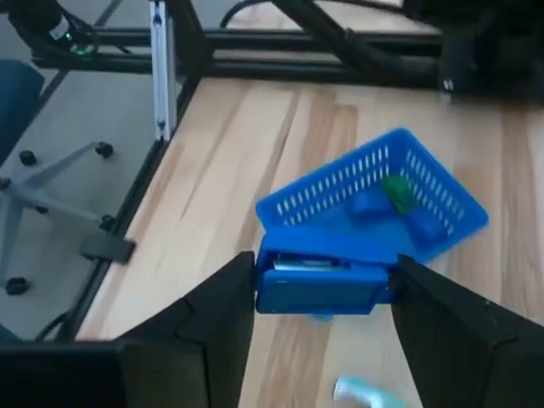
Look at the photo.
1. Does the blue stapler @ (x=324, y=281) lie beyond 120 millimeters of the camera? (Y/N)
N
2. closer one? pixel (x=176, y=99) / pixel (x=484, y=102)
Pixel (x=176, y=99) and pixel (x=484, y=102) differ in depth, and the closer of them is pixel (x=484, y=102).
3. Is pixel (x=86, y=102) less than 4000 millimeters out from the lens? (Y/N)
Y
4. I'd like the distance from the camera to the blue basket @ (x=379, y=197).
The camera sees the blue basket @ (x=379, y=197) at a depth of 350 millimeters.
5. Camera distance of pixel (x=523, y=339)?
Measured from the camera, pixel (x=523, y=339) is 58 millimeters away.
